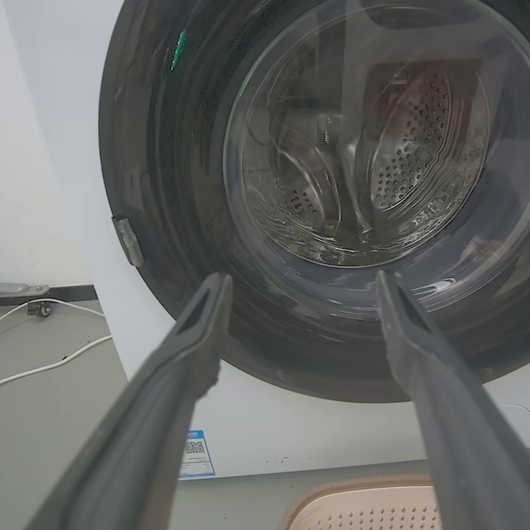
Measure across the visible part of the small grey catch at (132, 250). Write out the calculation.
Real span ~ 4.7 cm
Endpoints: (120, 219), (139, 268)
Span in the image = sqrt((139 - 120)**2 + (268 - 219)**2) = 53 px
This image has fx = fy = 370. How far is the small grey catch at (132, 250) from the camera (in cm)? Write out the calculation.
Depth = focal length * real span / span in the image = 370 * 4.7 / 53 = 32.8 cm
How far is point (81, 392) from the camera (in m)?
0.767
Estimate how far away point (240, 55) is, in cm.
28.7
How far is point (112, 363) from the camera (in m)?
0.834
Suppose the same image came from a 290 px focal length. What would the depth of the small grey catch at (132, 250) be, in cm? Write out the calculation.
Depth = focal length * real span / span in the image = 290 * 4.7 / 53 = 25.7 cm
